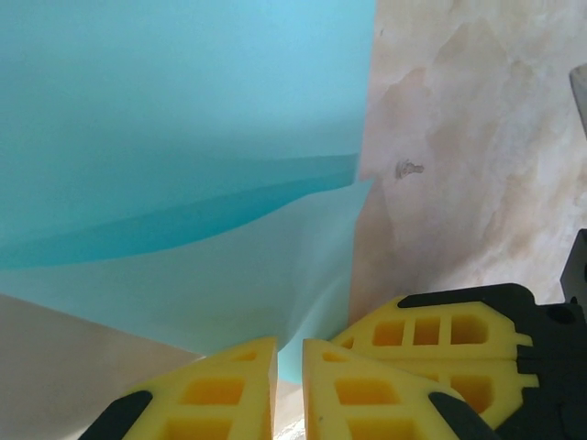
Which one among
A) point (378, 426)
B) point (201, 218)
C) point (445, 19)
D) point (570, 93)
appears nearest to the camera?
point (378, 426)

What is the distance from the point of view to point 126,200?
73 mm

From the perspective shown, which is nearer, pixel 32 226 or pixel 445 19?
pixel 32 226

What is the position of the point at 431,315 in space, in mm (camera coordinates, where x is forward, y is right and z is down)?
(110, 44, 28)

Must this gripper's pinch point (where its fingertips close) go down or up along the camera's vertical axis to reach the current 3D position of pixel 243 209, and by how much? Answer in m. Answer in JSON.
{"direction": "up", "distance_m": 0.038}

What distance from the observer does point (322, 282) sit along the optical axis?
0.113 m

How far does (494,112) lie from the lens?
14.1 cm

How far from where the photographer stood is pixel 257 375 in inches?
2.74

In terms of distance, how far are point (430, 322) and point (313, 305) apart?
3.6 centimetres

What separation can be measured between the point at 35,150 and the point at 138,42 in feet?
0.087

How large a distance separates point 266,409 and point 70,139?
2.39 inches

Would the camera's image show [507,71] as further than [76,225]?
Yes

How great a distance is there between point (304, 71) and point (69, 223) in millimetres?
62

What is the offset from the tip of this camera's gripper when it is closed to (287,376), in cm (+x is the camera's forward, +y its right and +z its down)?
(2.0, -0.1, 1.4)

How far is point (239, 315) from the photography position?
9.8 centimetres

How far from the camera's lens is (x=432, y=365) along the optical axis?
0.091 m

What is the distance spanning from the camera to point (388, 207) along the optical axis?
122mm

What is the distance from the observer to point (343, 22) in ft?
0.294

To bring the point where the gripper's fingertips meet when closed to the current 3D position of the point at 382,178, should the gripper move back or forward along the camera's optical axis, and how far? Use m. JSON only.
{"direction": "forward", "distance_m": 0.022}

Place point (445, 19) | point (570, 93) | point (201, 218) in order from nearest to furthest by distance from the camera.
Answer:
point (201, 218), point (445, 19), point (570, 93)

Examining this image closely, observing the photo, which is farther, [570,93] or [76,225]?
[570,93]

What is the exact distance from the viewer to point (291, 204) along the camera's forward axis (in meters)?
0.097

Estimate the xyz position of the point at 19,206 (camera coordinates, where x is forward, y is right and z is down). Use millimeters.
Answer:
(63, -47, -3)

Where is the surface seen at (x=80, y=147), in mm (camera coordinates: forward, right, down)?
(65, -38, -14)

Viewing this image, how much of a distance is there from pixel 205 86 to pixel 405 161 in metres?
0.073

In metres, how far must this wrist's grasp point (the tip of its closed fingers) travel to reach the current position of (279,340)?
0.015

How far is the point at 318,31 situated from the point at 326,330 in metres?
0.088
